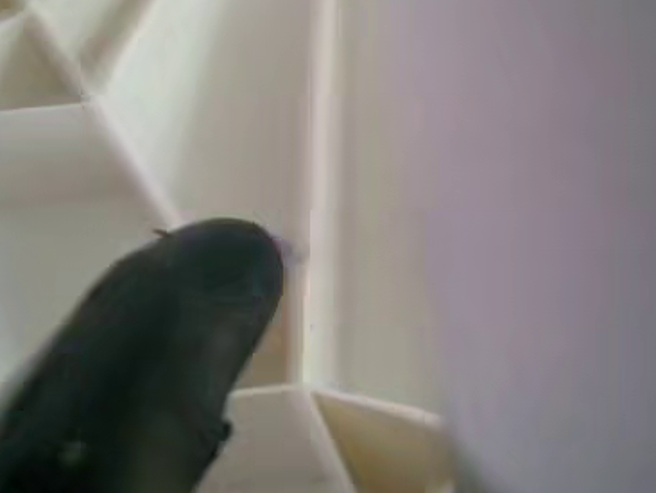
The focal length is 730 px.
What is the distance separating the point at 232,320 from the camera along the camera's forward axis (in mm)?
84

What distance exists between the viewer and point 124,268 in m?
0.084

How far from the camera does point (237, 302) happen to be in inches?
3.39

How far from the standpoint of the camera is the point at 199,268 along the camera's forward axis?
85 mm

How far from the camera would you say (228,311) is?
8.4 centimetres

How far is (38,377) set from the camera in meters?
0.070

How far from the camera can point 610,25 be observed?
6.5 cm
